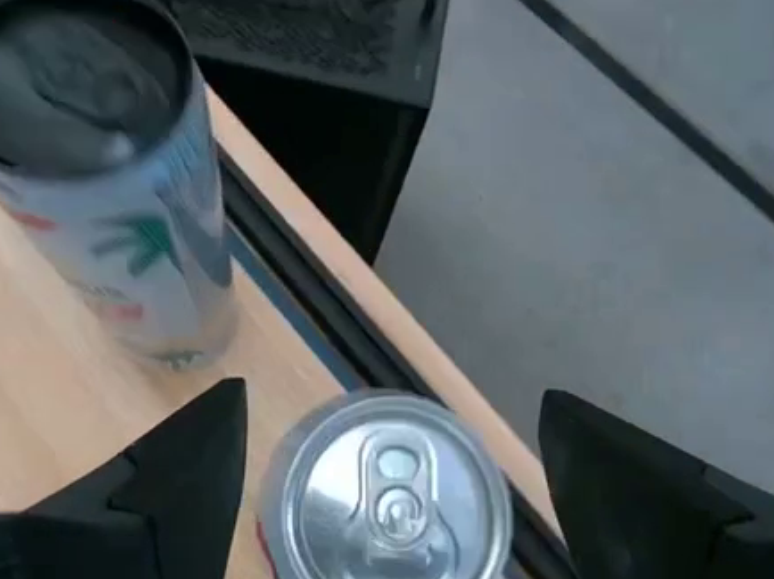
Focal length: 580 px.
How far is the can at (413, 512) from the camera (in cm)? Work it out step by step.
Actual size ≈ 6.0 cm
Opposite edges: (259, 510), (511, 514)
Apparent size = √((511 - 259)² + (514 - 510)²) = 252 px
Distance from the camera = focal length × actual size / apparent size = 580 × 6.0 / 252 = 13.8 cm
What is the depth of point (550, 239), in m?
1.353
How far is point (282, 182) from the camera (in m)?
0.336
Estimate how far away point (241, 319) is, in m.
0.271
